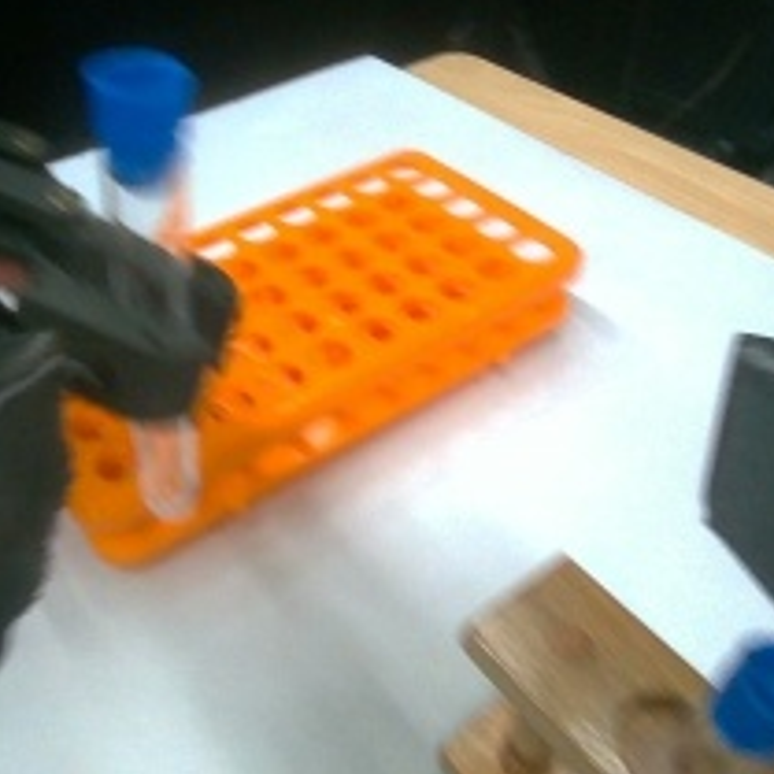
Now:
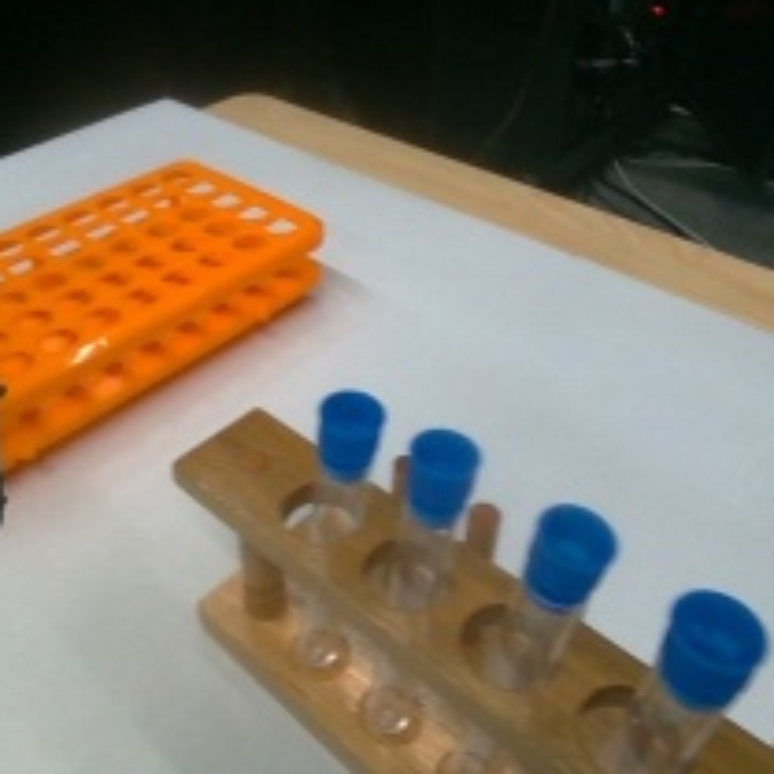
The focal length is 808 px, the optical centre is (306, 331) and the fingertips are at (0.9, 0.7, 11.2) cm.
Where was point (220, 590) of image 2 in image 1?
[466, 731]
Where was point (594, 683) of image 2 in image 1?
out of view
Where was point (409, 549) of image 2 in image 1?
out of view
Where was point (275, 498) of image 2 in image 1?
[604, 710]
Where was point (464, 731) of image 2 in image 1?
out of view
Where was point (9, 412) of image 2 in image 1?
[226, 459]
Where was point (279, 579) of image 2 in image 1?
[547, 758]
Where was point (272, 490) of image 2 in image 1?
[596, 691]
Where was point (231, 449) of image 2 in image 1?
[539, 617]
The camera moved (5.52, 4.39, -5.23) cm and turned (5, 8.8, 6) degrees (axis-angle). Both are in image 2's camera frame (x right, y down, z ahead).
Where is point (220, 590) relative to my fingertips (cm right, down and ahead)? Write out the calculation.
Match in image 1: (466, 731)
Lens distortion: small
Corrected for the turn = (466, 731) rotated by (-5, -8.8, -6) degrees = (390, 799)
Parallax in y = 799 − 590 = 209 px
Pixels from centre = 799 − 331 = 468 px
Depth = (focal length × move down − pixels from centre × move ahead) ÷ parallax = (808 × 4.39 − 468 × (-5.23)) ÷ 209 = (3547.12 − (-2447.64)) ÷ 209 = 5994.76 ÷ 209 = 28.7 cm
Right of the camera = (x − centre x) × depth ÷ focal length = (220 − 306) × 28.7 ÷ 808 = -3.1 cm
Down from the camera = (y − centre y) × depth ÷ focal length = (590 − 331) × 28.7 ÷ 808 = 9.2 cm
Offset = (right, down, depth) − fingertips = (-3.1, 9.2, 28.7) − (0.9, 0.7, 11.2) = (-4.0, 8.5, 17.5) cm
Would closing now pinch that exact spot? no
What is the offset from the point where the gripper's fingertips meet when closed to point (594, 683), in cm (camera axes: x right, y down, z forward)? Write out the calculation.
Match in image 1: out of view, so can't triangulate
Estimated depth ≈ 17.8 cm
Right of the camera = (x − centre x) × depth ÷ focal length = (594 − 306) × 17.8 ÷ 808 = 6.3 cm
Down from the camera = (y − centre y) × depth ÷ focal length = (683 − 331) × 17.8 ÷ 808 = 7.8 cm
Offset = (right, down, depth) − fingertips = (6.3, 7.8, 17.8) − (0.9, 0.7, 11.2) = (5.4, 7.1, 6.6) cm
Would closing now pinch that exact spot? no
